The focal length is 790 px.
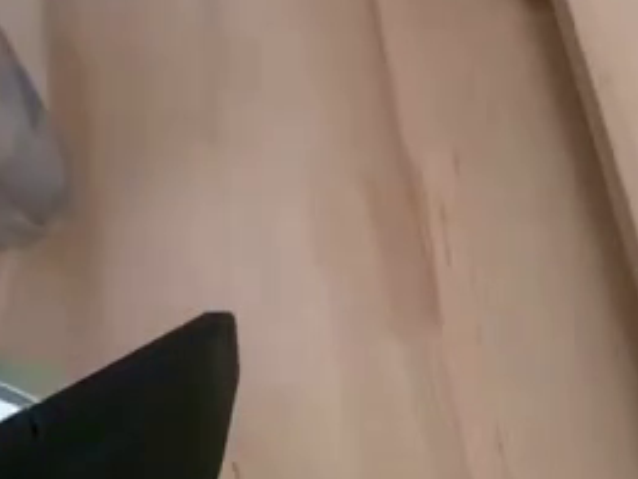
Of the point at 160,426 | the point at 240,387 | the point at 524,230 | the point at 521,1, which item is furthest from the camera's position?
the point at 521,1

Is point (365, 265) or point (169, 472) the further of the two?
point (365, 265)

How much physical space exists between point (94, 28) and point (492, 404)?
220 mm

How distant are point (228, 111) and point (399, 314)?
108mm

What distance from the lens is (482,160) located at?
33.4 cm

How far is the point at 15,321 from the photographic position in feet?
0.98

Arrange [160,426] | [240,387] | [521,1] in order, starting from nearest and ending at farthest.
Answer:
[160,426]
[240,387]
[521,1]

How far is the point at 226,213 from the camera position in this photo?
0.32 m

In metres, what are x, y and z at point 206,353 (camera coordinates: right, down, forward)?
(-0.013, 0.013, 0.095)

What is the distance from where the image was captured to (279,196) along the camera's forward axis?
1.055ft

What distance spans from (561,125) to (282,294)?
14.4 cm

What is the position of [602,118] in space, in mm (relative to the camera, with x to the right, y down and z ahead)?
(111, -47, 298)

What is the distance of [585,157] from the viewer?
340 millimetres

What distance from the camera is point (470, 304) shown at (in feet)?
1.05

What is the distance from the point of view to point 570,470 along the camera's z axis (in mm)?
307

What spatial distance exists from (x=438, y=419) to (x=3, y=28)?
231 millimetres

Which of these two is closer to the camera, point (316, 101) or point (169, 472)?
point (169, 472)

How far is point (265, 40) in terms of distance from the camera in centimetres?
33.7

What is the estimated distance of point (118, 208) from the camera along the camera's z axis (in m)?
0.31

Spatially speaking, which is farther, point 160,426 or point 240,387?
point 240,387

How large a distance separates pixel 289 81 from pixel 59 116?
0.09 metres

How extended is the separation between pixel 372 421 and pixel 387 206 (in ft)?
0.28

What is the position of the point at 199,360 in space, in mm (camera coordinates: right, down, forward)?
(-13, 14, 94)
